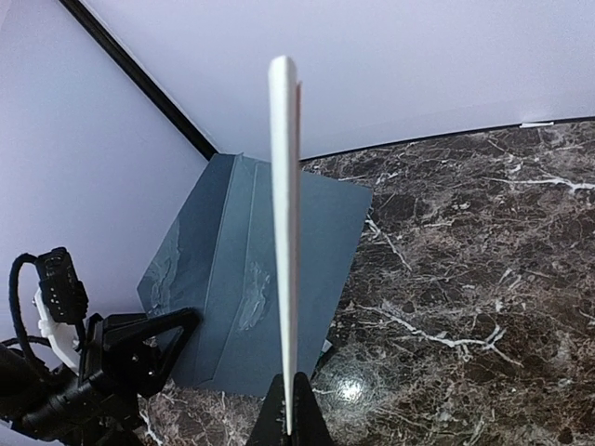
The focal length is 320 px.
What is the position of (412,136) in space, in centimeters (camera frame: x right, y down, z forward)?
(24.8, -17.7, 59.5)

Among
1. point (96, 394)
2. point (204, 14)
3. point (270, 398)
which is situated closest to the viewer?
point (270, 398)

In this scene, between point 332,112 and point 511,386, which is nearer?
point 511,386

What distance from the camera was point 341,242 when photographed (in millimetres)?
254

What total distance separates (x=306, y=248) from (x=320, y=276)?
27 millimetres

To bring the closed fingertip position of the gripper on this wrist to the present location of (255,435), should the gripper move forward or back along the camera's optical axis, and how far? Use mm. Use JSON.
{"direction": "back", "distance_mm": 32}

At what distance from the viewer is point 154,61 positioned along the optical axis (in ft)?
2.291

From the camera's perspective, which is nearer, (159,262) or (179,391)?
(159,262)

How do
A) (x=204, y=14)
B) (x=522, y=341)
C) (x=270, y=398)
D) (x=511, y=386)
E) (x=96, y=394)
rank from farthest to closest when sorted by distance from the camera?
(x=204, y=14), (x=522, y=341), (x=511, y=386), (x=96, y=394), (x=270, y=398)

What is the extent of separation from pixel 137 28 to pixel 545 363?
0.971 metres

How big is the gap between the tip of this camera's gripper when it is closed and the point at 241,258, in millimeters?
156

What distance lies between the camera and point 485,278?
0.333m

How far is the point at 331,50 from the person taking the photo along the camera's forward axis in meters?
0.517

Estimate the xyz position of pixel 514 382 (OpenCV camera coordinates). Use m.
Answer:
(0.229, 0.161, 0.241)

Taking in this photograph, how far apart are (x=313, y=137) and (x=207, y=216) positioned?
536mm

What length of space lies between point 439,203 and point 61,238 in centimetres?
76.2

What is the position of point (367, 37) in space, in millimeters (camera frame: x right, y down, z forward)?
(133, -316, 467)

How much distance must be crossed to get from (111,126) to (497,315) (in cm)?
87.1

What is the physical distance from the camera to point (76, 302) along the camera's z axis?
7.69 inches

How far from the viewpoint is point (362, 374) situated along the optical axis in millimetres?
351

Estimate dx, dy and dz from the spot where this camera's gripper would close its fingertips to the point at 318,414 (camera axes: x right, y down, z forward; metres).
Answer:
(0.007, -0.005, -0.025)

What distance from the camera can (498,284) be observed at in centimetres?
31.8

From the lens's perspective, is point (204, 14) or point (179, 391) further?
point (204, 14)

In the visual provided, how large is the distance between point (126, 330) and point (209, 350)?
74 millimetres

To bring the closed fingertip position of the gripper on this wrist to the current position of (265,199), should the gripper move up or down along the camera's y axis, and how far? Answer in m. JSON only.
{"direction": "up", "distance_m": 0.070}

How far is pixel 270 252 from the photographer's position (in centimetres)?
24.0

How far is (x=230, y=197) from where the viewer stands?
0.233 m
